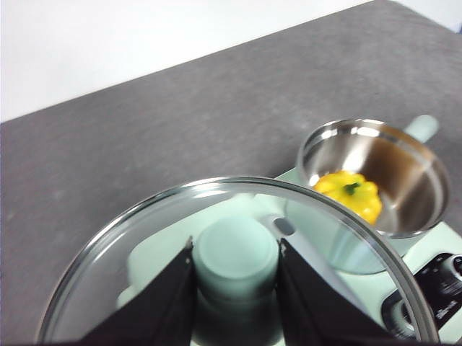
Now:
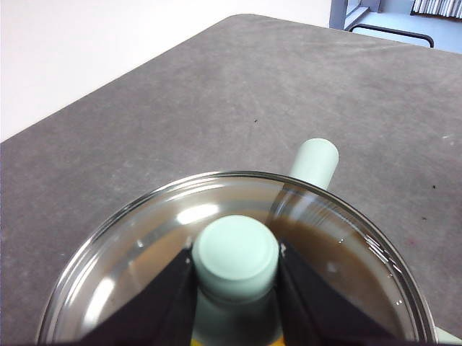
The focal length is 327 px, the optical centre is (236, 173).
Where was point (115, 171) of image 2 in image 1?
[274, 98]
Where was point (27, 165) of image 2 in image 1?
[218, 77]
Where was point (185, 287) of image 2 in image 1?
on the gripper
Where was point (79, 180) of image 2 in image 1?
[251, 97]
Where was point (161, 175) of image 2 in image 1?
[303, 110]
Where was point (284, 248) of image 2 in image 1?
on the gripper
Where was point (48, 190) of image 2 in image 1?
[232, 97]
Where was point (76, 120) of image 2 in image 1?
[249, 55]
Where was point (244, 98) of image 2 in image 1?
[372, 74]
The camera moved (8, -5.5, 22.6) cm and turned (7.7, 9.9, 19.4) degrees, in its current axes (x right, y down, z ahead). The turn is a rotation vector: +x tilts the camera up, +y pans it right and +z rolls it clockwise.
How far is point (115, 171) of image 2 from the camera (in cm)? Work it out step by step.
Match in image 1: (274, 98)
Lens distortion: small
Corrected for the turn = (274, 98) rotated by (-7.7, -9.9, -19.4) degrees = (199, 144)
Shift in x = 199 − 115 = 84 px
Pixels from centre = 199 − 236 = -37 px
Depth = (focal length × move right − pixels from centre × move ahead) ÷ shift = (327 × 8 − (-37) × 22.6) ÷ 84 = (2616 − (-836.2)) ÷ 84 = 3452.2 ÷ 84 = 41.1 cm
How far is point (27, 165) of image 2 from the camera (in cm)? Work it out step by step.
Match in image 1: (218, 77)
Lens distortion: small
Corrected for the turn = (218, 77) rotated by (-7.7, -9.9, -19.4) degrees = (138, 141)
Shift in x = 138 − 27 = 111 px
Pixels from centre = 138 − 236 = -98 px
Depth = (focal length × move right − pixels from centre × move ahead) ÷ shift = (327 × 8 − (-98) × 22.6) ÷ 111 = (2616 − (-2214.8)) ÷ 111 = 4830.8 ÷ 111 = 43.5 cm
